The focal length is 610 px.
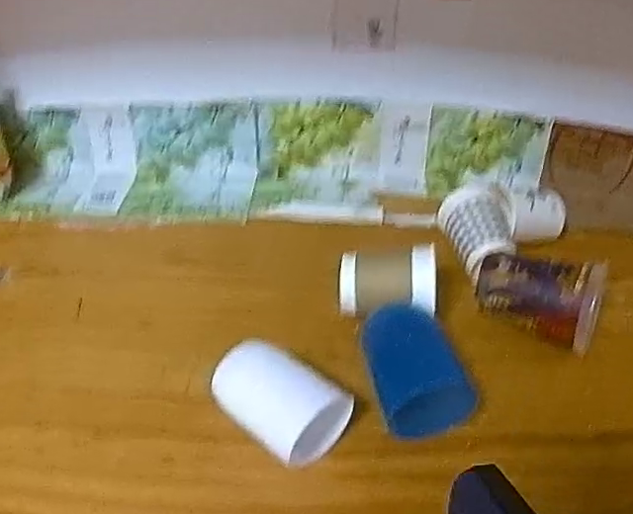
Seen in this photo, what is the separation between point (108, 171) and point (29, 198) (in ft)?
0.37

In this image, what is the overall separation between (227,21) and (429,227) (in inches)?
12.94

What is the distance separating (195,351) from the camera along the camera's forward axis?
0.53 metres

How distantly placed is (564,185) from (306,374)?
50.9 centimetres

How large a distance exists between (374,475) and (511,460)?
4.45 inches

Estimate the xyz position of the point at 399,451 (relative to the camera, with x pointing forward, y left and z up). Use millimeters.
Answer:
(451, -67, -147)

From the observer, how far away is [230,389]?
436 mm

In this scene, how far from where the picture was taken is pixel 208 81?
705 millimetres

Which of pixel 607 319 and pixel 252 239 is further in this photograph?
pixel 252 239

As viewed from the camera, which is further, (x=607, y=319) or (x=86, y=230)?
(x=86, y=230)

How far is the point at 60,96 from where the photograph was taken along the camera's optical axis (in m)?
0.71

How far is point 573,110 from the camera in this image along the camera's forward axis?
70.9 cm

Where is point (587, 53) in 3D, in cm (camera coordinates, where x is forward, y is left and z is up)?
(66.6, -34.0, 24.6)

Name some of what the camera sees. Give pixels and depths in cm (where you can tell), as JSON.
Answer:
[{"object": "patterned clear-rimmed cup", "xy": [541, 296]}, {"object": "blue cup", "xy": [414, 373], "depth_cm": 44.0}, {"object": "wooden desk", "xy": [32, 427], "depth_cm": 44.3}, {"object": "striped white cup", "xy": [479, 224], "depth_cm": 60.3}]

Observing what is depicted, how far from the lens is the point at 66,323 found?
54.5cm

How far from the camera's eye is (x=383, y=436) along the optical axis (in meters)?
0.46

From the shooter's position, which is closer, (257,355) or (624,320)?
(257,355)

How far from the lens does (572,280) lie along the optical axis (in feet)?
1.66
